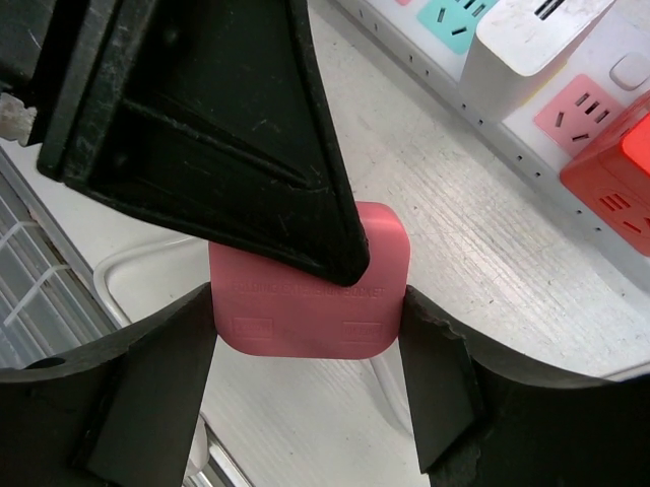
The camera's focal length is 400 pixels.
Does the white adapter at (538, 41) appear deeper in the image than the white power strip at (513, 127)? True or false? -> False.
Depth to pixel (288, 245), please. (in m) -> Along the camera's viewing axis, pixel (288, 245) is 0.113 m out.
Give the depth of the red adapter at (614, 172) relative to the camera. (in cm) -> Measured from the camera, the red adapter at (614, 172) is 15.5 cm away.
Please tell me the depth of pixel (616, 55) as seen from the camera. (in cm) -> Pixel (616, 55) is at a depth of 19.5 cm.
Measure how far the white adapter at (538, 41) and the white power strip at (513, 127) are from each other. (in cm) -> From the white adapter at (538, 41) to the white power strip at (513, 127) it is 5.7 cm.
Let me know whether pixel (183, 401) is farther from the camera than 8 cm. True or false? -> True.
